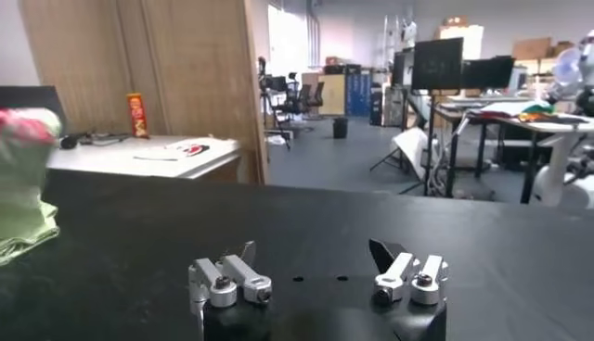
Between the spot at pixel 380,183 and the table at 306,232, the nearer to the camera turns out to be the table at 306,232.
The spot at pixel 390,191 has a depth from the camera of 285 cm.
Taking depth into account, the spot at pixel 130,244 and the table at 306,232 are 29 cm apart.
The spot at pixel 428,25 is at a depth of 640 cm.
